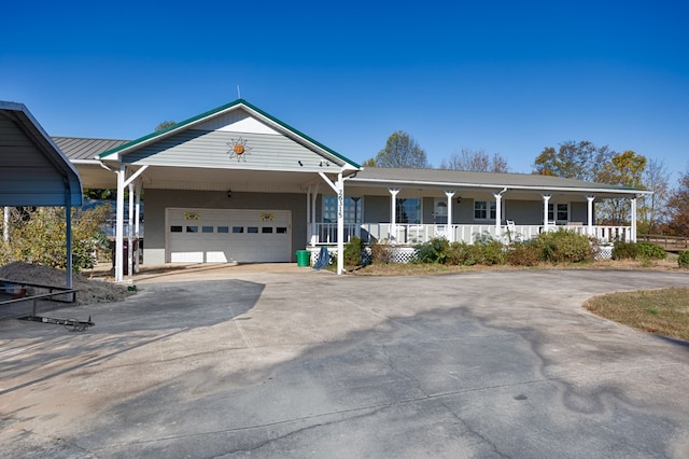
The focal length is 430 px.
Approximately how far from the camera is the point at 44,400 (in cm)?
382

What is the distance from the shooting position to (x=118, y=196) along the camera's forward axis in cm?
1220

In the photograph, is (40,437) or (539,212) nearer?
(40,437)

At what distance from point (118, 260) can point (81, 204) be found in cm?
546

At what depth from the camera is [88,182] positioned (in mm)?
18375

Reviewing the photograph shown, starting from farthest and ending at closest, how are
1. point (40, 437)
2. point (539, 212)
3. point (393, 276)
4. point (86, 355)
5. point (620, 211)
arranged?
1. point (620, 211)
2. point (539, 212)
3. point (393, 276)
4. point (86, 355)
5. point (40, 437)

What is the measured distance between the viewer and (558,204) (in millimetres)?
22734

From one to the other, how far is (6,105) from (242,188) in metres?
14.2

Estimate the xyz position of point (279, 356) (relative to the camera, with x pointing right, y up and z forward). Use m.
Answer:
(-0.78, -1.52, 5.19)

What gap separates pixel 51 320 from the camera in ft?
17.2

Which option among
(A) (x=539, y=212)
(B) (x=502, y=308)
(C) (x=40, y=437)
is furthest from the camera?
(A) (x=539, y=212)

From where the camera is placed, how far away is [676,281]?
42.7 feet

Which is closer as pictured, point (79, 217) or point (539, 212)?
point (79, 217)

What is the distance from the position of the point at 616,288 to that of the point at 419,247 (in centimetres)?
705

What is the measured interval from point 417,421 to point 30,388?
3.61 metres

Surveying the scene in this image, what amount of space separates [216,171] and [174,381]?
11374 mm

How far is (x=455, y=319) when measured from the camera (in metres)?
7.45

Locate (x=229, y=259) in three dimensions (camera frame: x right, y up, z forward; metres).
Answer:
(-4.99, -1.29, 18.83)

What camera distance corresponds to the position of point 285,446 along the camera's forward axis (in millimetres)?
3037

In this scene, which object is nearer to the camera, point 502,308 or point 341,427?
point 341,427

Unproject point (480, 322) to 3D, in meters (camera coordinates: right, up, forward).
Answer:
(2.27, -1.55, 7.21)

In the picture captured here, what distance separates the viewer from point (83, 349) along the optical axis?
5379 millimetres

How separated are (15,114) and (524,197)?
21229mm
